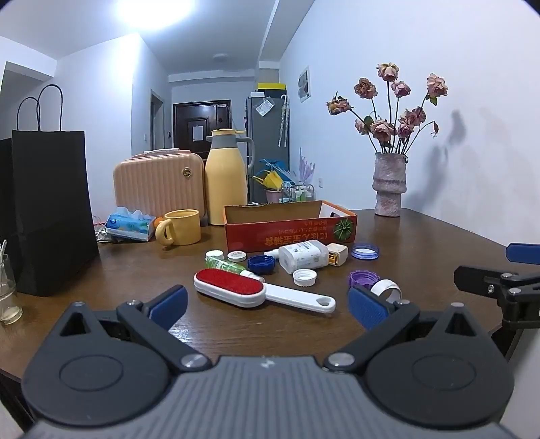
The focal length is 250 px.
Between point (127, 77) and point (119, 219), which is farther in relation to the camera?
point (127, 77)

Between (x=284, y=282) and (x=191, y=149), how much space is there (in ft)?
16.094

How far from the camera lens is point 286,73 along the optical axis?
3142 millimetres

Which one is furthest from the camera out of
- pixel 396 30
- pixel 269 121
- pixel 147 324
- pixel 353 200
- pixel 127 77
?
pixel 269 121

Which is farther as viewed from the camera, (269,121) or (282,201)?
(269,121)

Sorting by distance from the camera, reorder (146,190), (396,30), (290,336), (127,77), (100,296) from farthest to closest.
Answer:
(127,77)
(396,30)
(146,190)
(100,296)
(290,336)

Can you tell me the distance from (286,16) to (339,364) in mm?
3123

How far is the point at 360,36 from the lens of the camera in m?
1.201

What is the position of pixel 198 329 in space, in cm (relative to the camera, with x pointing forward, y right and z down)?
(31.9, -9.7, 14.4)

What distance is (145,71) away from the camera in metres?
2.798

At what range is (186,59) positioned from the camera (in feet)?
11.506

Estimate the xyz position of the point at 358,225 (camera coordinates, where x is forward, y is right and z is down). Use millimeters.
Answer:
(789, 293, 2)

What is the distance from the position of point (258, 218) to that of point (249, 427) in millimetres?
771

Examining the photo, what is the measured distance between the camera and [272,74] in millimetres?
3619

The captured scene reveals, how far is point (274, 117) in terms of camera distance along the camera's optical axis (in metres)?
3.233

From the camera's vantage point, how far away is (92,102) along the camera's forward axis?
7.598ft

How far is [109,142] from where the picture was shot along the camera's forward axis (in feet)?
8.239

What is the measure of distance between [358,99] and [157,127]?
371.8cm

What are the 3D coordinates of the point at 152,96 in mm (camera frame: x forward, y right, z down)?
(3262, -1822, -2013)

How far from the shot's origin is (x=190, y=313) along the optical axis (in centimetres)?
35.3

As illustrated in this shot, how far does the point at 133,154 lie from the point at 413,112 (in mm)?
2943

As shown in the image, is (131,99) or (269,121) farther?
(269,121)

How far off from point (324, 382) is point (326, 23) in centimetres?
241.3
